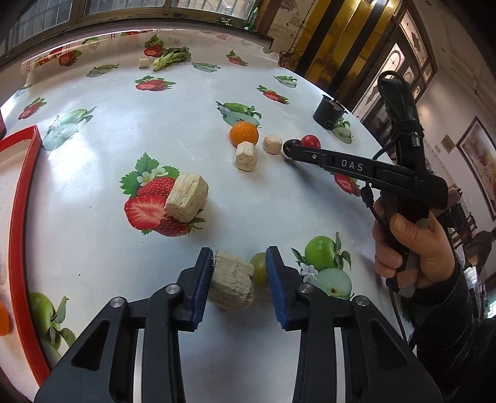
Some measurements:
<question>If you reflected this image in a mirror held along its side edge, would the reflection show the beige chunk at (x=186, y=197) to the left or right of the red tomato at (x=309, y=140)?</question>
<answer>right</answer>
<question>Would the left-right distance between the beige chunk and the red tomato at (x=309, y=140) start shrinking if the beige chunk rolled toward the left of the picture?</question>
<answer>no</answer>
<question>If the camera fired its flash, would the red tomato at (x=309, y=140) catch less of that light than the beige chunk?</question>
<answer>yes</answer>
